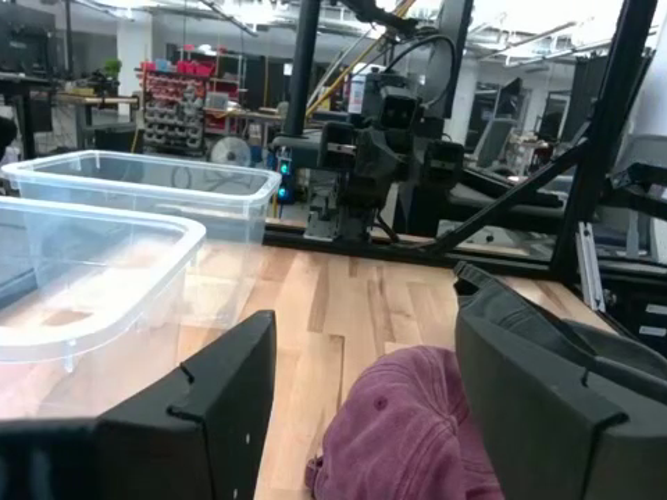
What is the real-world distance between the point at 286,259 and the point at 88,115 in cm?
402.3

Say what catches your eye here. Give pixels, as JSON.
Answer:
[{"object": "red hat", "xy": [405, 431]}]

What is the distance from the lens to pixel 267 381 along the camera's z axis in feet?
0.30

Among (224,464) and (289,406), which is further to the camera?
(289,406)

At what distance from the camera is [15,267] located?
13.26 inches

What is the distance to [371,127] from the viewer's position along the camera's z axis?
1.916 ft

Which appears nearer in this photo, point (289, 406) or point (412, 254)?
point (289, 406)

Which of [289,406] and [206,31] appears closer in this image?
[289,406]

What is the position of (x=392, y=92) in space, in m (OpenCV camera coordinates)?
(0.075, -0.201, 0.577)

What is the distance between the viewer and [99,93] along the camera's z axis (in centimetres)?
388.4

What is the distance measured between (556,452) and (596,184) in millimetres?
724

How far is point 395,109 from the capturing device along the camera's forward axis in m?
0.58

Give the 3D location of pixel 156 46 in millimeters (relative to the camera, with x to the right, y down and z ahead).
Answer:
(-1582, -1817, 4000)

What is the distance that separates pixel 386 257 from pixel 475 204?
0.37 meters

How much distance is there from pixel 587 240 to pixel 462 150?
0.27 meters

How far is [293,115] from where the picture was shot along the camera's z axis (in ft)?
3.27

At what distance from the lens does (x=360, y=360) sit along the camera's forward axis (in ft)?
1.39

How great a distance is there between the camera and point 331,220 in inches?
29.47
